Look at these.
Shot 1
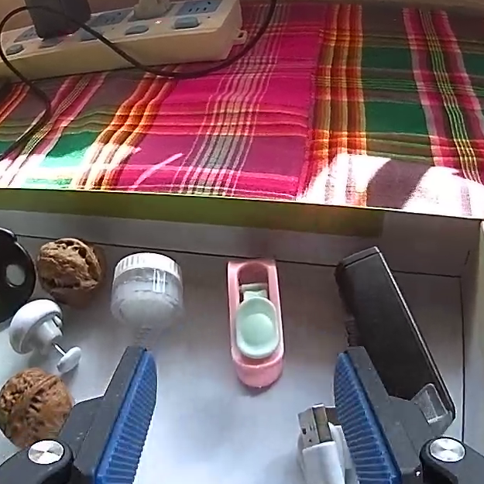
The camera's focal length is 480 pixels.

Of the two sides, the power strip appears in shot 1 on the left.
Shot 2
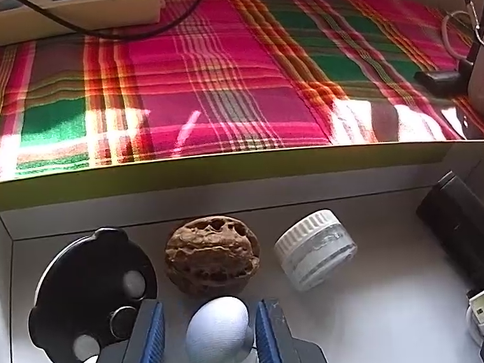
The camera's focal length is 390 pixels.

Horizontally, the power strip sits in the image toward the left.
